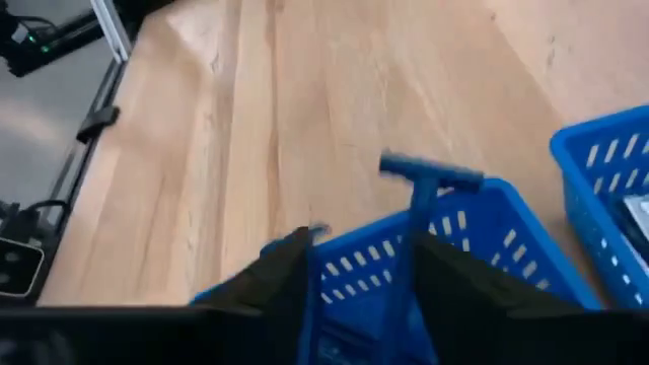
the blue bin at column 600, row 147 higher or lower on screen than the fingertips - Higher.
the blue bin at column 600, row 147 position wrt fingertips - 10.5 centimeters to the right, 2.2 centimeters up, 3.8 centimeters forward.
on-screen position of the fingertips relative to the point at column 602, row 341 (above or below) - Above.
